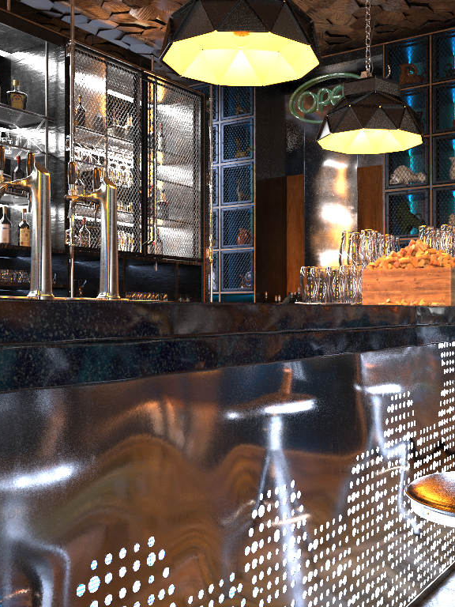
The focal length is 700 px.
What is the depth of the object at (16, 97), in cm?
489.2
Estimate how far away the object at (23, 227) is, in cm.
494.0
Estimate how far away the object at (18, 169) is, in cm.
490.8
